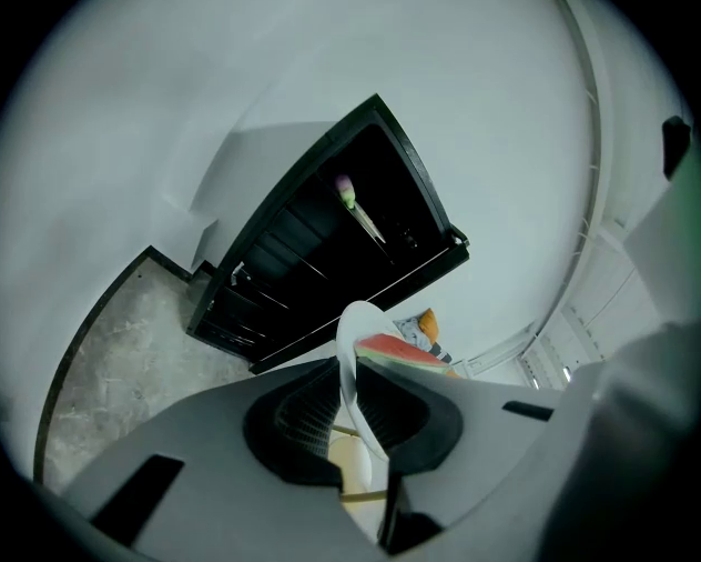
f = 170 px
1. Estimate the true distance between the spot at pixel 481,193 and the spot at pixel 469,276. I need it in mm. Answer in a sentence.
The distance separating the spot at pixel 481,193 and the spot at pixel 469,276 is roughly 582 millimetres.
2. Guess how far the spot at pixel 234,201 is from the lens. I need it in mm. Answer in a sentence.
Along the camera's viewing axis, the spot at pixel 234,201 is 541 millimetres out.
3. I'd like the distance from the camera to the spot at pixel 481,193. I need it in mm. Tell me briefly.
The depth of the spot at pixel 481,193 is 639 millimetres.
